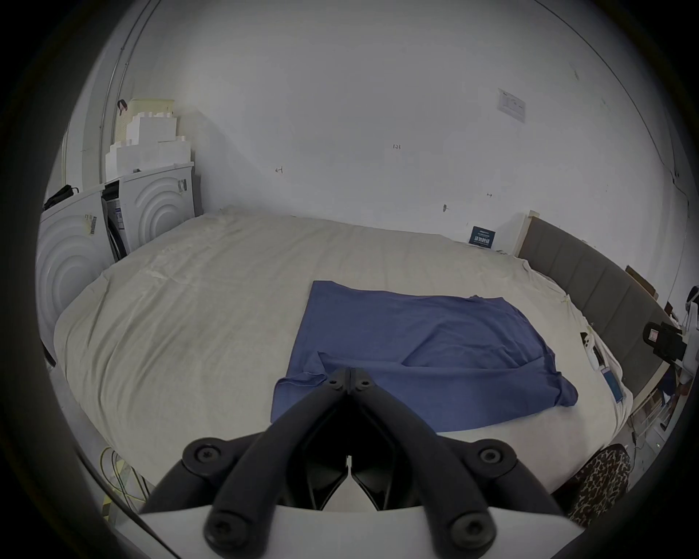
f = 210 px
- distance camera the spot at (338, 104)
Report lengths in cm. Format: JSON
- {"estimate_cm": 83.5}
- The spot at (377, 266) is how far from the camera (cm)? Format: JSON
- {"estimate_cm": 65.9}
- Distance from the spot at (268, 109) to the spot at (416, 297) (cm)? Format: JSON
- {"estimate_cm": 124.7}
